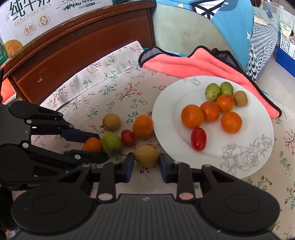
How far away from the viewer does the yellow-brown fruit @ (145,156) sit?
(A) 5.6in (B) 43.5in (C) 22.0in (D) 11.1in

A

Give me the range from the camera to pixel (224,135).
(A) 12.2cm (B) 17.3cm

B

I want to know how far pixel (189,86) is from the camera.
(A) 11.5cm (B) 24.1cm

B

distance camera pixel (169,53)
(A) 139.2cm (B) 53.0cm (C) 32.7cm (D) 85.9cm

C

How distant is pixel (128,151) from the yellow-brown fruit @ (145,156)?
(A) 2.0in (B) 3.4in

A

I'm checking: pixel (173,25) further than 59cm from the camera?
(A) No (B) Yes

A

